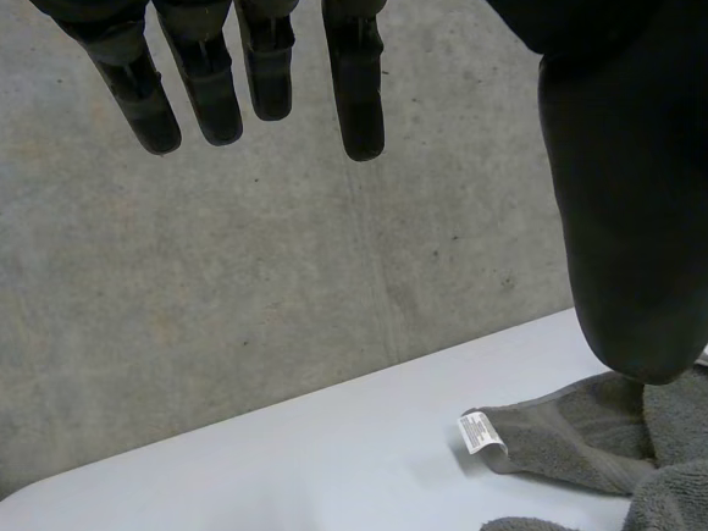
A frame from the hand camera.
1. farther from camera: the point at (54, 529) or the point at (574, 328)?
The point at (574, 328).
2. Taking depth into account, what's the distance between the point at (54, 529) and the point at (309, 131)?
Approx. 55.9 cm.
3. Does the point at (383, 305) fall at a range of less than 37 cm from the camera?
Nope.
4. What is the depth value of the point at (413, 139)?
Approx. 70.0 cm.
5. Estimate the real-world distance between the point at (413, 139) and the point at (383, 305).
Approx. 24.9 cm.
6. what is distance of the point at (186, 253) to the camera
Approx. 64.4 cm.
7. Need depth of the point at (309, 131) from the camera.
Approx. 66.2 cm.
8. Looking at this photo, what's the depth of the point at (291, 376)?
Approx. 70.0 cm.
